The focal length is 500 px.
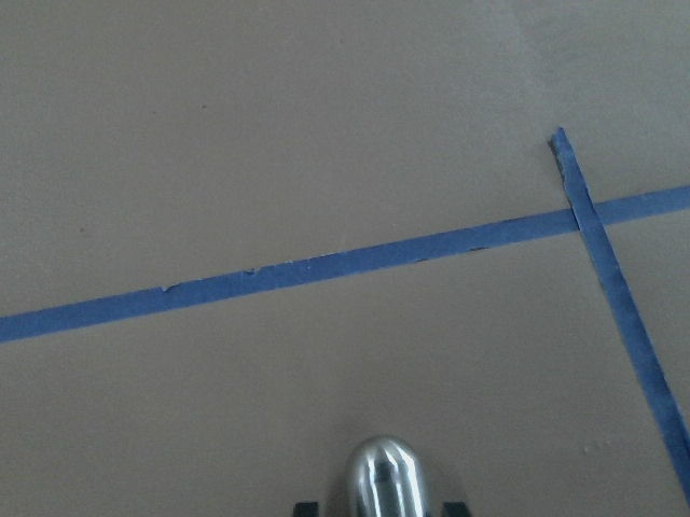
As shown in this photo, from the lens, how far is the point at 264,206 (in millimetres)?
202

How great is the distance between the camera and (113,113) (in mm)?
215

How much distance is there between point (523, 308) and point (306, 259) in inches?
3.33

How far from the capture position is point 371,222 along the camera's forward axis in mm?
200

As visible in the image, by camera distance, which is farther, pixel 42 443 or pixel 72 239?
pixel 72 239

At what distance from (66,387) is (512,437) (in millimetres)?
159

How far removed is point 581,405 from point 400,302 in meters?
0.074

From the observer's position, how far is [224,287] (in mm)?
191

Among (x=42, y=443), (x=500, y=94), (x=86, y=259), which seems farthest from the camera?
(x=500, y=94)

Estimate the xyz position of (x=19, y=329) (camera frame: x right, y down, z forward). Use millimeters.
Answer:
(-120, 25, 185)

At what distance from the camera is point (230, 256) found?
195 millimetres

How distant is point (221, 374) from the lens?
18.1cm

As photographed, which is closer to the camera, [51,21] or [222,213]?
[222,213]

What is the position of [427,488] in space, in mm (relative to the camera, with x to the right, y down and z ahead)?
(28, 77, 170)

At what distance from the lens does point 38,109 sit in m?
0.215

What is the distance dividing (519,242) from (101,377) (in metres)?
0.165

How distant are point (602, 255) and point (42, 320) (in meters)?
0.215

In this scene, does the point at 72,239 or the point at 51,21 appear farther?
the point at 51,21

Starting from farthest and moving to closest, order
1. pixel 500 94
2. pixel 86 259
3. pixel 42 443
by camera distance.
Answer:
1. pixel 500 94
2. pixel 86 259
3. pixel 42 443

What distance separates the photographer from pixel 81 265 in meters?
0.193

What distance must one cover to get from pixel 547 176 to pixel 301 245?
10.6 cm

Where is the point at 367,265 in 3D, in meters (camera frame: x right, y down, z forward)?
(0.008, 0.002, 0.194)

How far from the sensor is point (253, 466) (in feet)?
0.561
